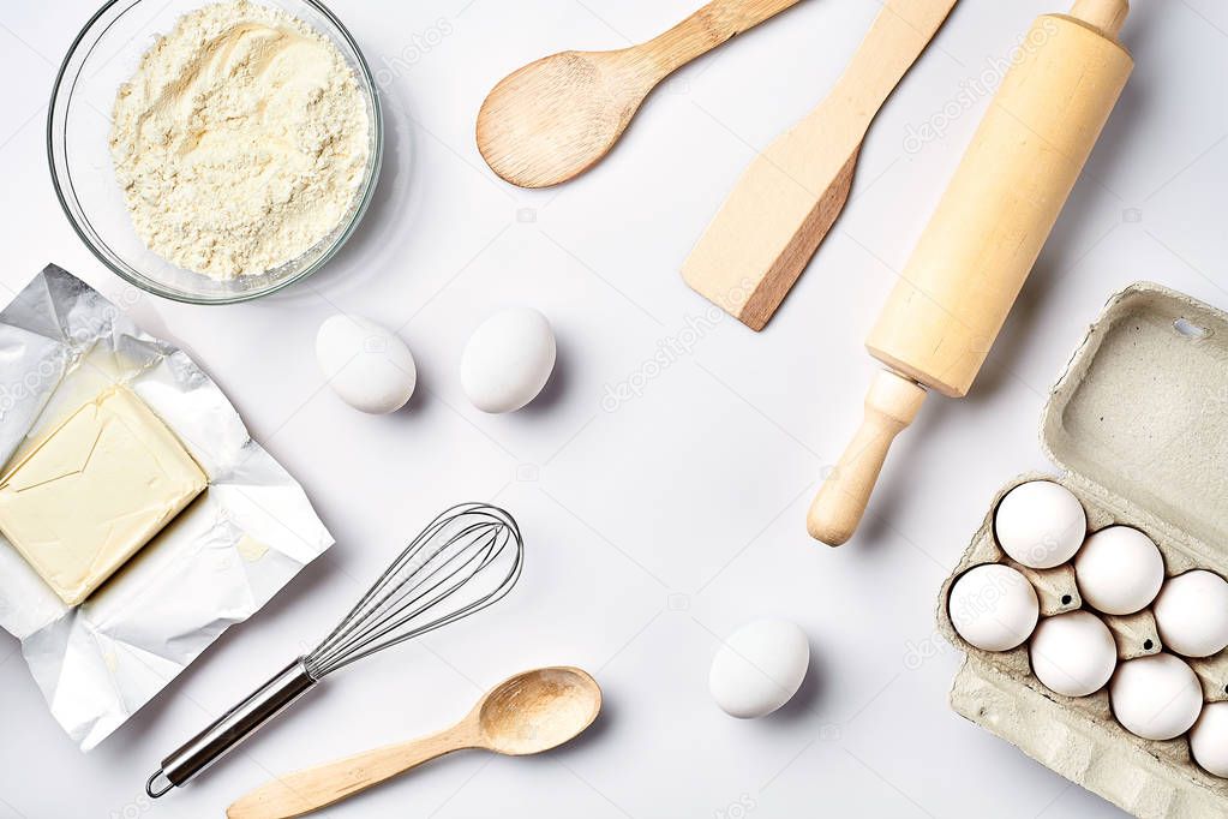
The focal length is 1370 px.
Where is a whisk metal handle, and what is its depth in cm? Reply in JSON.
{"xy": [231, 728], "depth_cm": 73.1}
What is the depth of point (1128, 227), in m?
0.740
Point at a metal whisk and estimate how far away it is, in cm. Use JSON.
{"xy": [377, 621], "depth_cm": 75.9}
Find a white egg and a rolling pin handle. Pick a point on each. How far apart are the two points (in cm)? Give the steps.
White egg: pixel (508, 360), depth ≈ 71.0 cm
Rolling pin handle: pixel (863, 458), depth ≈ 70.6 cm
Difference across the image ≈ 19.0 cm
Depth difference = 71.0 − 70.6 = 0.4 cm
Total distance = √(difference across the image² + depth difference²) = √(19.0² + 0.4²) = 19.0 cm
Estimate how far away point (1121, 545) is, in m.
0.679
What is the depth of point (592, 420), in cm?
75.7
